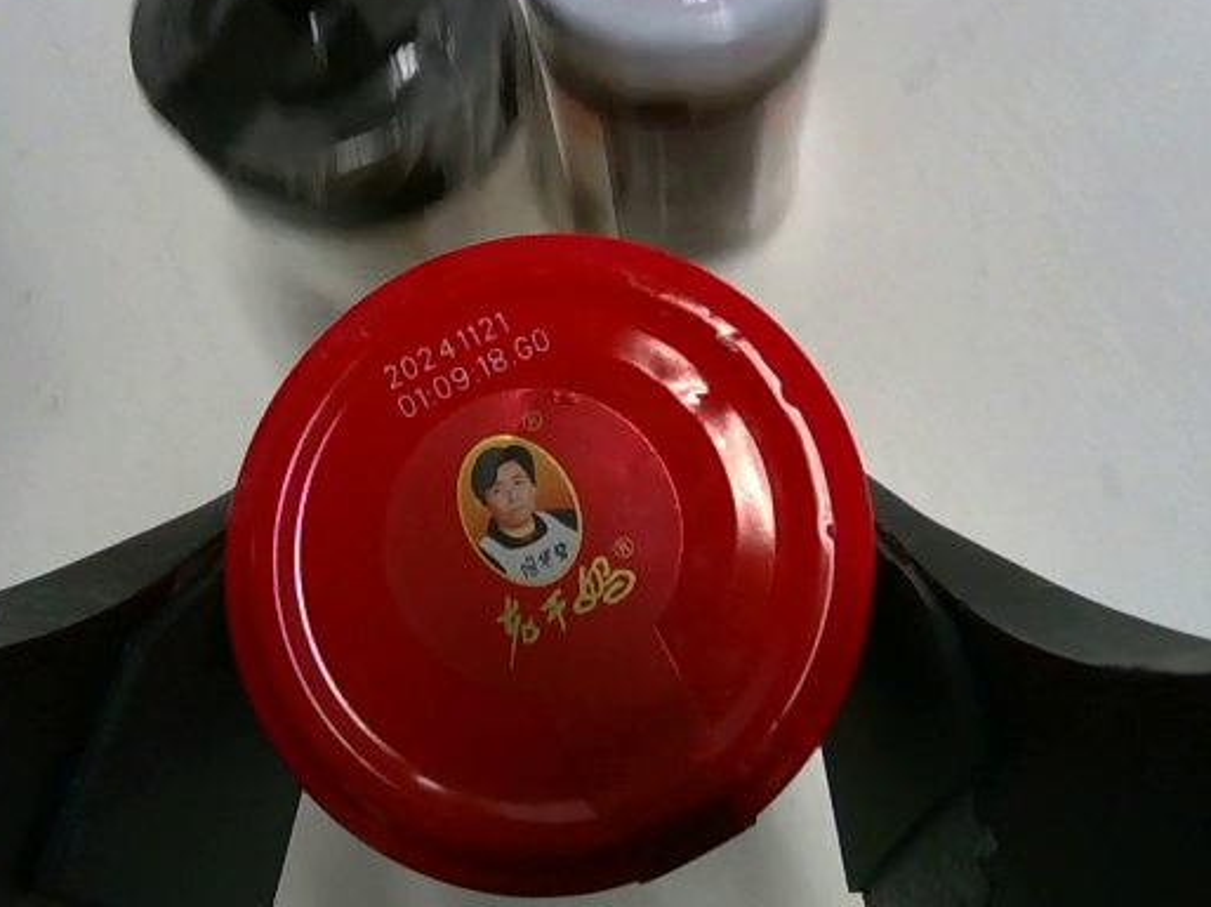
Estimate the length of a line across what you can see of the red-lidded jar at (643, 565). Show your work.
Real size ~ 6.1 cm
Edge pixels: (229, 565), (872, 565)
Apparent size = 872 - 229 = 643 px
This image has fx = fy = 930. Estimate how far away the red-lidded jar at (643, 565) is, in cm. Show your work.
Depth = focal length * real size / apparent size = 930 * 6.1 / 643 = 8.8 cm
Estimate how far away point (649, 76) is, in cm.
16.5
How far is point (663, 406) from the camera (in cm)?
9.0
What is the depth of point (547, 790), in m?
0.079
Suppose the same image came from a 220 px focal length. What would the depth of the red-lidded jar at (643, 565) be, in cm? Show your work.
Depth = focal length * real size / apparent size = 220 * 6.1 / 643 = 2.1 cm
